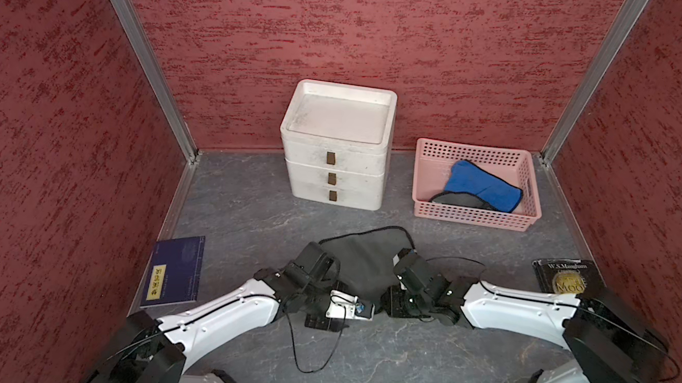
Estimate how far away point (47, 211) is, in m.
0.69
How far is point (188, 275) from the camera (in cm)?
94.8
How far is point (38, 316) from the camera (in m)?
0.67
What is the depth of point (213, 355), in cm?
83.7
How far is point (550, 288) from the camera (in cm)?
92.3
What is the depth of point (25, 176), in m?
0.64
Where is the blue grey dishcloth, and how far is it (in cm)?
(468, 184), 114.1 cm
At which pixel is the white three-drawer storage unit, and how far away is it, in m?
(337, 137), 0.927 m
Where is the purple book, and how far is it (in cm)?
(175, 277), 93.8 cm
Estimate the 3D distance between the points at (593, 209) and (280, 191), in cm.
90.1
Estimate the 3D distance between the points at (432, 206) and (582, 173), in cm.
48.1
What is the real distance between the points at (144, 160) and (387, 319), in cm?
75.9
